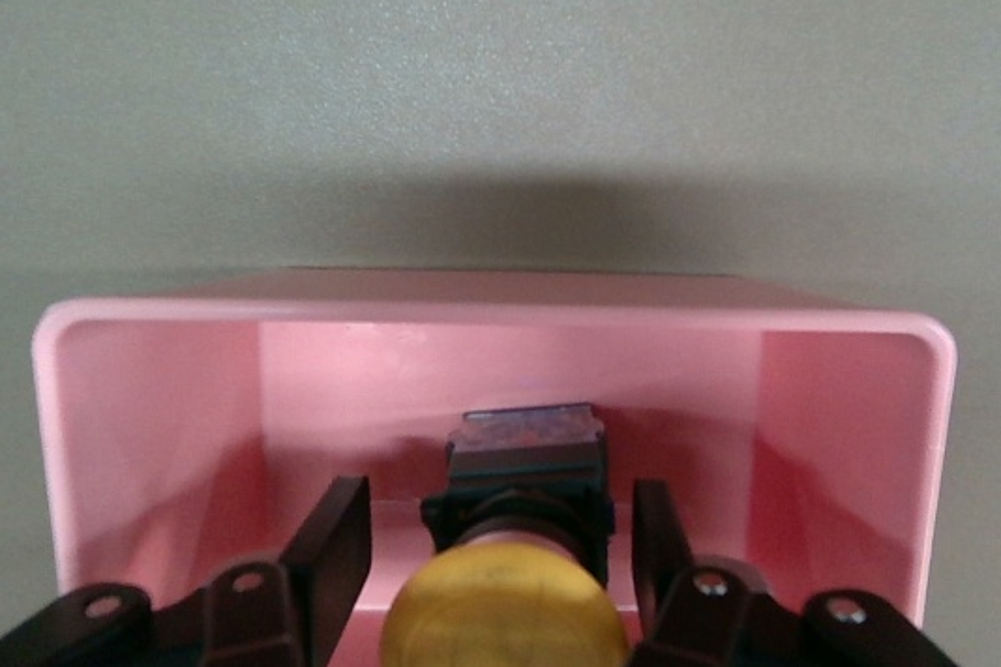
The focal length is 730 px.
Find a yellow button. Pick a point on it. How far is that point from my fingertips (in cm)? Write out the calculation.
Where the fingertips would meet: at (506, 517), depth: about 16.4 cm
Yellow button: at (505, 621), depth: about 10.8 cm
Forward = object depth - fingertip depth = 10.8 - 16.4 = -5.6 cm
Right of the fingertips: about 0.4 cm
Down from the fingertips: about -0.5 cm
Total distance = sqrt(forward^2 + right^2 + down^2) = sqrt((-5.6)^2 + 0.4^2 + (-0.5)^2) = 5.6 cm
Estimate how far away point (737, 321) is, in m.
0.12
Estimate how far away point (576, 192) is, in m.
0.18
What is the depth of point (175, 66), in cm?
17.4
